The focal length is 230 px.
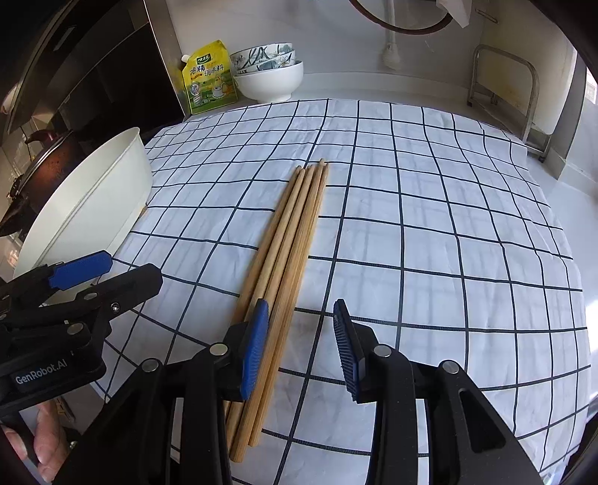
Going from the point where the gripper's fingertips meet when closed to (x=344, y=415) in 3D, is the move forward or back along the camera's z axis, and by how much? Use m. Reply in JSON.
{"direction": "back", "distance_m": 0.031}

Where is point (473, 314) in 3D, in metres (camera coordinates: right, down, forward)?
(0.113, 0.039, 0.115)

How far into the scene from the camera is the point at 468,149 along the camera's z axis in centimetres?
21.8

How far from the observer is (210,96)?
409 millimetres

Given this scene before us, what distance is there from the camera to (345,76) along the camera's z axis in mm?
374

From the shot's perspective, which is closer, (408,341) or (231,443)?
(231,443)

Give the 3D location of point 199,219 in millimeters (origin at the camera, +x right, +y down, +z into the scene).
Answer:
(-95, -34, 200)

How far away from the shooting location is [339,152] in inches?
9.11

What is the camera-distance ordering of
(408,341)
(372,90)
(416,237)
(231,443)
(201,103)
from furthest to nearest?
(201,103), (372,90), (416,237), (408,341), (231,443)

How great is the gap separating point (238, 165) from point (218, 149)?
7.0cm

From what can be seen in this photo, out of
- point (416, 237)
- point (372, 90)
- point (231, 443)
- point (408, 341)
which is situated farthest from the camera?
point (372, 90)

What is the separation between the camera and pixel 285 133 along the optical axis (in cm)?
27.5

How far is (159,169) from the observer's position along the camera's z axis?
0.29 metres

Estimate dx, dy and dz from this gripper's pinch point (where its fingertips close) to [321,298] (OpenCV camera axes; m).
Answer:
(0.012, -0.009, 0.011)

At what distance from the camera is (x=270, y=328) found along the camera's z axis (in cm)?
12.8

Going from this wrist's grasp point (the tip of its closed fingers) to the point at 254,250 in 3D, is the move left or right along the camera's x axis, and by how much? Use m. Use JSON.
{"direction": "left", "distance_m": 0.035}

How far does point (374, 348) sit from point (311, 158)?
20.6 cm

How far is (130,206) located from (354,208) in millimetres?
227

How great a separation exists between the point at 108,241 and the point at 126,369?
0.13m

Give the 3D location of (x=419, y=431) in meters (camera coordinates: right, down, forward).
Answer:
(0.064, 0.095, 0.083)

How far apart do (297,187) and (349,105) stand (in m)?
0.19

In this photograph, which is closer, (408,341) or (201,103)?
(408,341)

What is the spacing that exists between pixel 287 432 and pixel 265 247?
123 millimetres

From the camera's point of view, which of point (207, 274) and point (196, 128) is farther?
point (196, 128)

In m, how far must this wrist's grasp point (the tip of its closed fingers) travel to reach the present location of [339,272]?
0.04

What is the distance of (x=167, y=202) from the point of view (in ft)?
0.75

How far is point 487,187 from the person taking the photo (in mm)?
176
